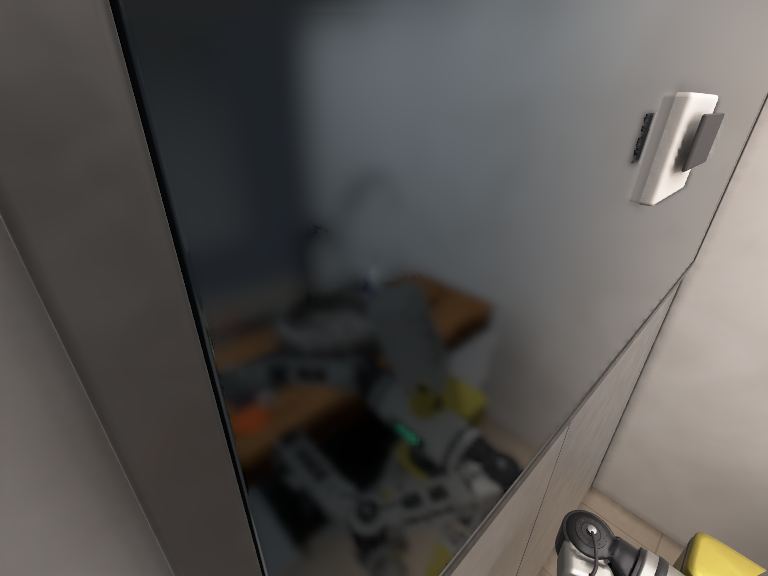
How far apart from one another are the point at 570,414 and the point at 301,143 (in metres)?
0.661

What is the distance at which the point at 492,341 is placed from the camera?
0.904ft

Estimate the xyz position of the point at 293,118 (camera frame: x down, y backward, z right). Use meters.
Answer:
(-0.051, -0.110, -0.027)

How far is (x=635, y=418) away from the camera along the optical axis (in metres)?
1.723

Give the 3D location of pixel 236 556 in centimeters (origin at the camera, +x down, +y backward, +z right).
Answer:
(11.5, -15.6, -6.3)

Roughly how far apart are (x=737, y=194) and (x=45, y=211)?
1751mm

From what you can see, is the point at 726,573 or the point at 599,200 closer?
the point at 599,200

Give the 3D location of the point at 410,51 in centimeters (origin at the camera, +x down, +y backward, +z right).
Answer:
(-8.5, -13.0, 0.9)

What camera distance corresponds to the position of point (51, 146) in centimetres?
7.4

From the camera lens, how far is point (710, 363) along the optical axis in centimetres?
144.2

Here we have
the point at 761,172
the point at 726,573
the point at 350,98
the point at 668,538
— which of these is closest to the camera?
the point at 350,98

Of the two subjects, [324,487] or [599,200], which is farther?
[599,200]

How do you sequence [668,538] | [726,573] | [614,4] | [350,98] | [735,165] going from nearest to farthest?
[350,98], [614,4], [726,573], [735,165], [668,538]

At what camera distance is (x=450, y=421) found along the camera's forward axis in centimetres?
27.4

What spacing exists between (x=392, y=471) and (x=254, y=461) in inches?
4.58

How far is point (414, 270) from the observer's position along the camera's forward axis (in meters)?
0.177

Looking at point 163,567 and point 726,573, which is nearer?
point 163,567

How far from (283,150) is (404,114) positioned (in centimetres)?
5.3

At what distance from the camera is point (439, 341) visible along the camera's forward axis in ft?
0.719

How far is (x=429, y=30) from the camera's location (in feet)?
0.436

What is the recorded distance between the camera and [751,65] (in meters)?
0.651

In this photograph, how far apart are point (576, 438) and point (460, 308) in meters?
0.953

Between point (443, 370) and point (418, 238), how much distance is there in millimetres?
103
